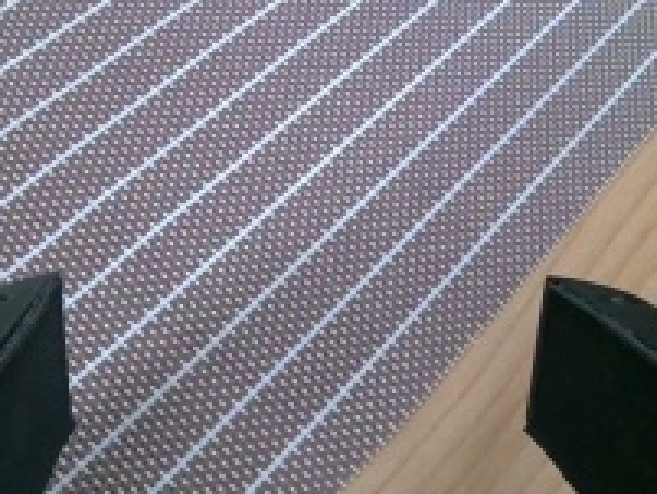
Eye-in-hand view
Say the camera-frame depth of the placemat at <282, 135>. The depth is 0.165 m.
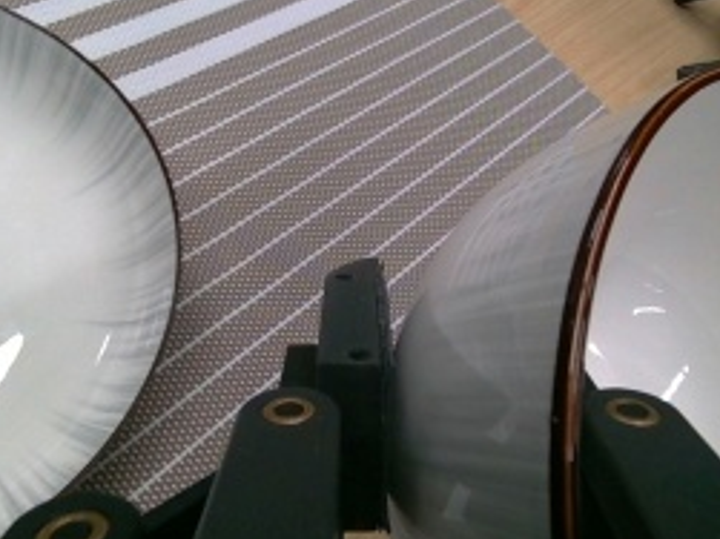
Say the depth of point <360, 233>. The depth is 0.239 m.
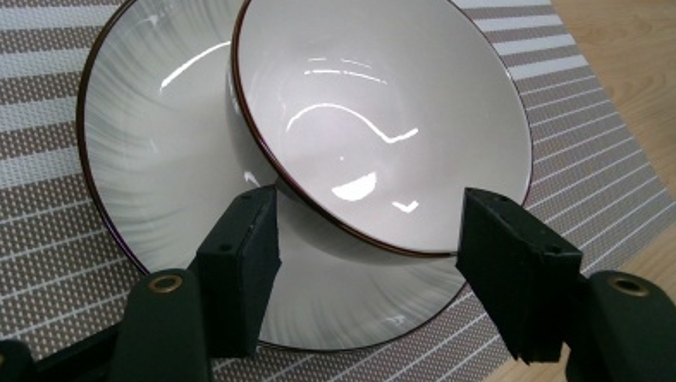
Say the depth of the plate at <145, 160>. The depth is 0.144 m.
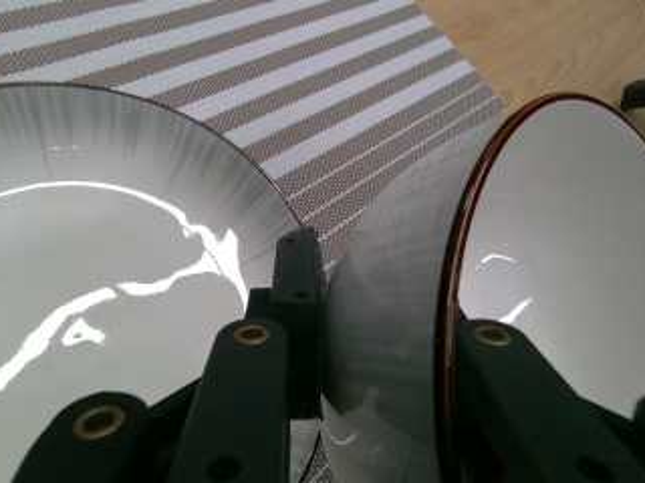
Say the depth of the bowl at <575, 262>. The depth is 0.171 m.
